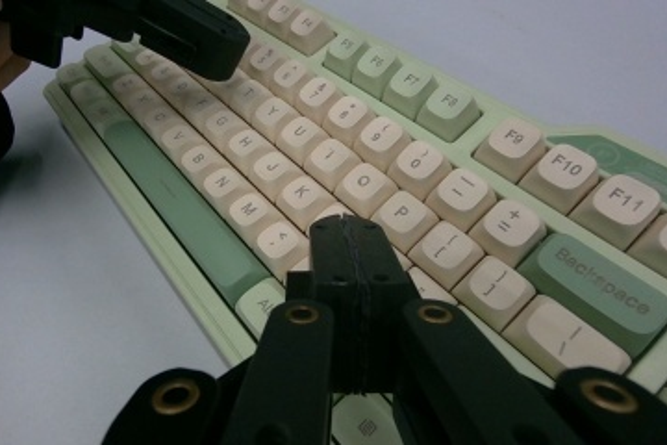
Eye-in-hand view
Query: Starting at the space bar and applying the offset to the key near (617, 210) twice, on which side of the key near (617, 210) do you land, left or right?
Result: right
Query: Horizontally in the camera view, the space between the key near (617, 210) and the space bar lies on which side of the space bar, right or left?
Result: right
